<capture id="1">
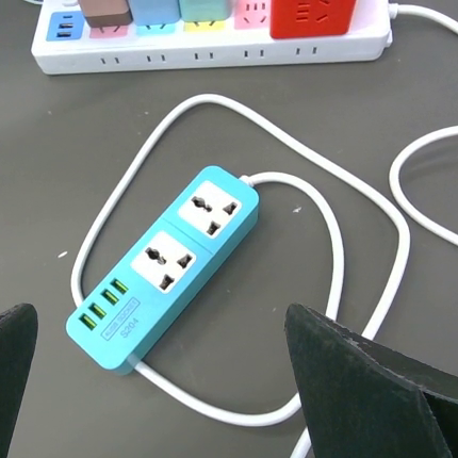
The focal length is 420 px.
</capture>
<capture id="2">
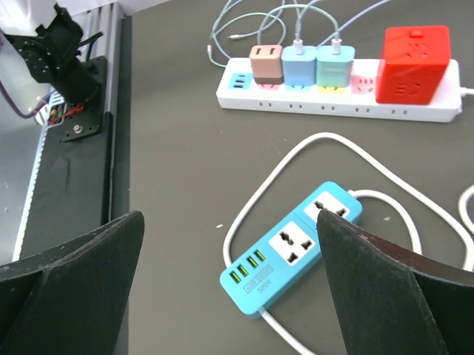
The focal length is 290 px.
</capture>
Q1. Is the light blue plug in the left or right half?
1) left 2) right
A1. 2

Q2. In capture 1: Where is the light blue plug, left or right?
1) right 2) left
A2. 2

